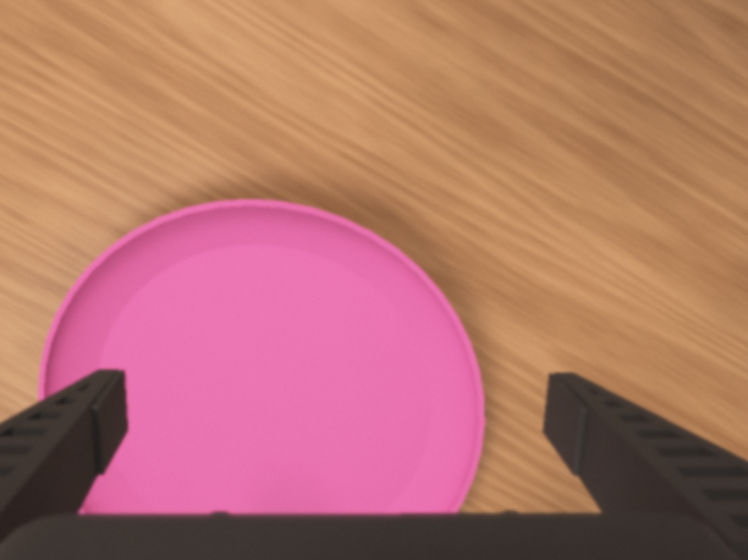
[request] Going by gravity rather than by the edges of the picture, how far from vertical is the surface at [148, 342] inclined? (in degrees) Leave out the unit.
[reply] 90
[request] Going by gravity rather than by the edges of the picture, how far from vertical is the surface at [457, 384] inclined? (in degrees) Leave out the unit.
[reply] 61
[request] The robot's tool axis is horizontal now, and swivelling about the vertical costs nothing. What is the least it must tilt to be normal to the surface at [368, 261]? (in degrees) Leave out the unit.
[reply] 65
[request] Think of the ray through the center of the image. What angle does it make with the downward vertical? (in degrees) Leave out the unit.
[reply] 16
